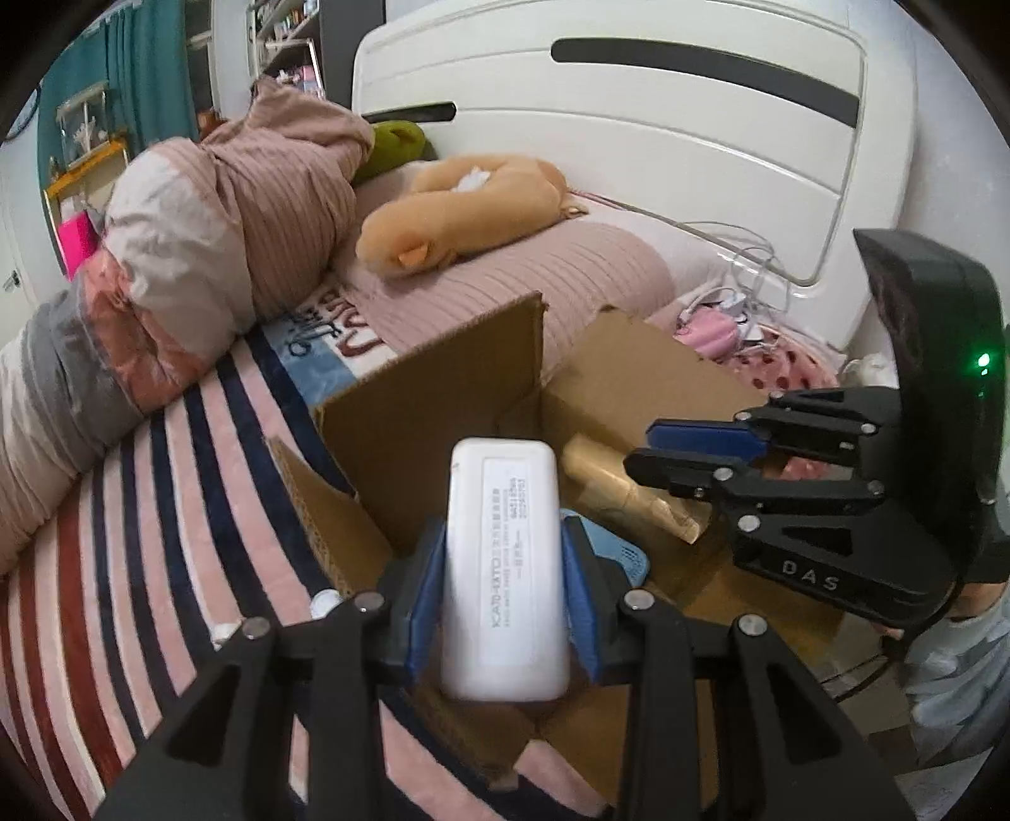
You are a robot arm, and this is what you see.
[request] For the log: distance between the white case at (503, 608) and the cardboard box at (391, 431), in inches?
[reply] Best guess: 4.4 in.
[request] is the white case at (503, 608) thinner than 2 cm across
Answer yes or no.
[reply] no
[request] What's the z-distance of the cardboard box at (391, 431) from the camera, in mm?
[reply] It's roughly 181 mm from the lens.
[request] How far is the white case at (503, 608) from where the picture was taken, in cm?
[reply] About 9.3 cm.
